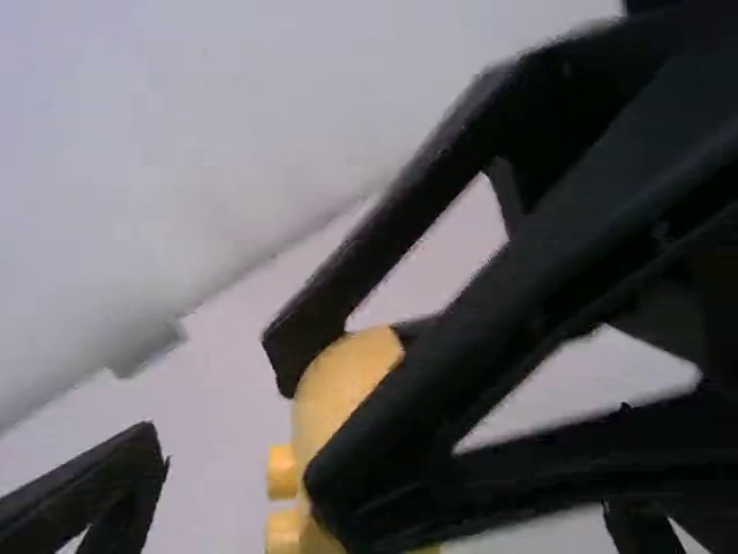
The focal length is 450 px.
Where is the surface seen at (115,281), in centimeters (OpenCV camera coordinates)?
(-23.5, 0.0, 40.0)

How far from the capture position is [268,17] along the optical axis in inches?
16.13

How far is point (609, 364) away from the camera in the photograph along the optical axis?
0.348m

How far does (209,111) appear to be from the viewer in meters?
0.403

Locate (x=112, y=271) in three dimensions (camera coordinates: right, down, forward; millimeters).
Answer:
(-236, -8, 395)

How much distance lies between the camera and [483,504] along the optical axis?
0.056 meters

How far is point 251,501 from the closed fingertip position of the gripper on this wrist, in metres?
0.241

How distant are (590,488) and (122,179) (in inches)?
16.20

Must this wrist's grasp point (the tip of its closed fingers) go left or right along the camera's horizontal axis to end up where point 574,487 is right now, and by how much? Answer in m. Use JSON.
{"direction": "right", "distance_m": 0.025}

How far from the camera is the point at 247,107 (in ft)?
1.409

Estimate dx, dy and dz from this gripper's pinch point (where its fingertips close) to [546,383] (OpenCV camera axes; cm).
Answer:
(12.6, 4.3, 24.5)

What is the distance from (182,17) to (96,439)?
1.110ft

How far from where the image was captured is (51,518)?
64mm

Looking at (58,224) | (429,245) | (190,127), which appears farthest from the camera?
(429,245)

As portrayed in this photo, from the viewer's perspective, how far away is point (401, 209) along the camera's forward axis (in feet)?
0.276

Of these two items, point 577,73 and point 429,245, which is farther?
point 429,245

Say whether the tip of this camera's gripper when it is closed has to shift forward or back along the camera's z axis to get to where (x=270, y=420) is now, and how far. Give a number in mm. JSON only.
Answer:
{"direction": "forward", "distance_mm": 244}

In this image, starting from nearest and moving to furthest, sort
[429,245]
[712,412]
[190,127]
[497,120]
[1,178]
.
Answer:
[712,412] < [497,120] < [1,178] < [190,127] < [429,245]

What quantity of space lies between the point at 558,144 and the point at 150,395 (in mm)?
378

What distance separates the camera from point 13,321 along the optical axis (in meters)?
0.354

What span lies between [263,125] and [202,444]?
0.302 metres

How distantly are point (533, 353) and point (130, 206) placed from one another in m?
0.414

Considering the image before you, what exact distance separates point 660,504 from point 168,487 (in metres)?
0.319

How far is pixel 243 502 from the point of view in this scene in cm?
29.3

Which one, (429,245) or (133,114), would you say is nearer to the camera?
(133,114)

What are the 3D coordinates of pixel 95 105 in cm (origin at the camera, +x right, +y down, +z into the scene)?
(-21.6, -13.3, 33.8)

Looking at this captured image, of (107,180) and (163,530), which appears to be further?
(107,180)
